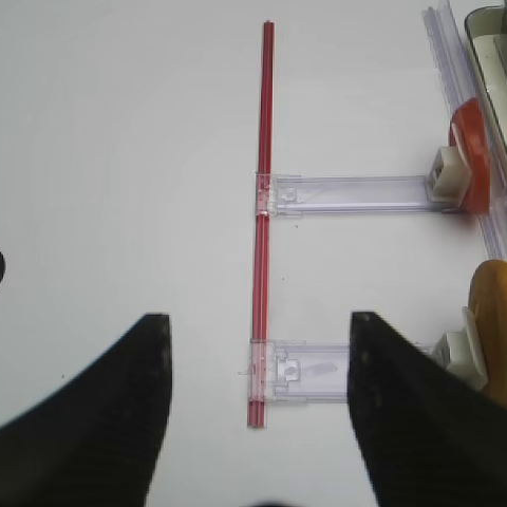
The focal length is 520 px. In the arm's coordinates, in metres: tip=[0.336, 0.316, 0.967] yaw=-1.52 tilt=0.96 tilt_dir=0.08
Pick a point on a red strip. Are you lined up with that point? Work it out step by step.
Red strip: at (262, 211)
Where the gripper would land, going straight down: (274, 483)
Error right in the picture: about -0.002 m
Error up in the picture: about 0.190 m
Picture right, in the arm's axes = (cos(yaw), sin(yaw)) = (cos(-1.52), sin(-1.52)) = (0.051, -0.999)
Picture up, in the arm's axes = (-sin(yaw), cos(yaw)) = (0.999, 0.051)
Move = error right * picture right + error up * picture up = -0.002 * (0.051, -0.999) + 0.190 * (0.999, 0.051) = (0.190, 0.012) m
New position = tip + move = (0.336, 0.316) + (0.190, 0.012) = (0.526, 0.328) m
Length of the move = sqrt(0.190^2 + 0.012^2) = 0.190 m
Lined up (within 0.02 m)? 0.190 >= 0.02, so no
